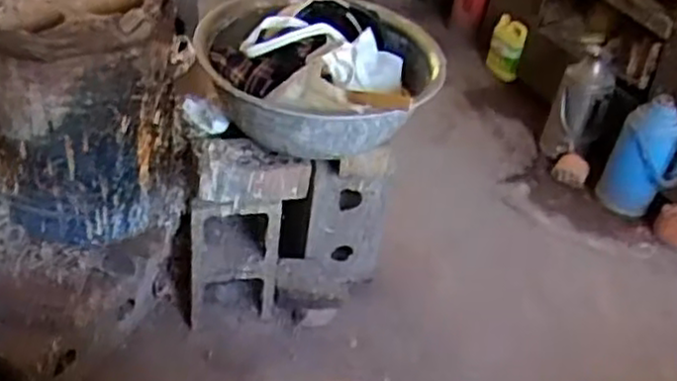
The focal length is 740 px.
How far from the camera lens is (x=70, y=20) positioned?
4.240 ft

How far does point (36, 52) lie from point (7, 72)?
78 millimetres

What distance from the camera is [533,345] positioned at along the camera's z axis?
209.4 cm

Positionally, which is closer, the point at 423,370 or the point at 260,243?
the point at 260,243

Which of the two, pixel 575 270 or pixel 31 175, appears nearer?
pixel 31 175

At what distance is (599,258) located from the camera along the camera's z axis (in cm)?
241.6

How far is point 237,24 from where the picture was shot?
1.719 metres

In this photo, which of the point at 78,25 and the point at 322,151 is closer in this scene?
the point at 78,25

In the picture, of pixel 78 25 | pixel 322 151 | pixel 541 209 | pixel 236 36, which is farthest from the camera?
pixel 541 209

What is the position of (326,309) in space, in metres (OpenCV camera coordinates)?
(-0.033, 0.300, 1.881)

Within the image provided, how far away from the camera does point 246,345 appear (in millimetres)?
1851

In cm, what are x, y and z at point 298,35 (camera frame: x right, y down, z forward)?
(-8.9, -34.1, 160.4)

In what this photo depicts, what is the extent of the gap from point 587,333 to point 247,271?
1.034 m

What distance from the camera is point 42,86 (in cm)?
121.0

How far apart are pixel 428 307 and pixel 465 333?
0.123 m

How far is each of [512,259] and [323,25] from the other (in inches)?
42.35

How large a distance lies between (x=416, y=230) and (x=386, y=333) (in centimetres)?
44.2

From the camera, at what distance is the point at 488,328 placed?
2.102m

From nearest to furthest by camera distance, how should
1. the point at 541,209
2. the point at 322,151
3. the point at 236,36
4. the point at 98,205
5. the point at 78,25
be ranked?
the point at 78,25 → the point at 98,205 → the point at 322,151 → the point at 236,36 → the point at 541,209

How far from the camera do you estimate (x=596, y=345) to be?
2.124m

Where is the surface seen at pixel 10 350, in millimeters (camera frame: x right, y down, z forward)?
(-670, 327, 1482)

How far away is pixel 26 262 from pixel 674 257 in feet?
6.468

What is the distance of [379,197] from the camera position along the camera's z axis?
1903 millimetres
